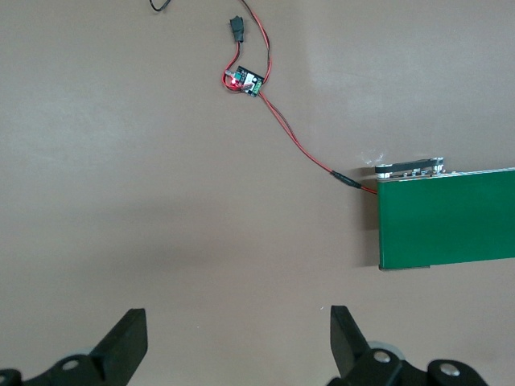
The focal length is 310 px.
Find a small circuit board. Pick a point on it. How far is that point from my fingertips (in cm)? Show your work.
Where the fingertips would meet: at (240, 314), depth ~ 16.4 cm
Small circuit board: at (249, 80), depth ~ 52.6 cm
Forward = object depth - fingertip depth = 52.6 - 16.4 = 36.2 cm
Right of the fingertips ~ -0.7 cm
Down from the fingertips ~ -25.8 cm
Distance = sqrt(forward**2 + right**2 + down**2) = sqrt(36.2**2 + (-0.7)**2 + (-25.8)**2) = 44.5 cm
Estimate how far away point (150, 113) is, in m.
0.550
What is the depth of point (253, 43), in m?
0.526
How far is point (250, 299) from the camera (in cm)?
60.9
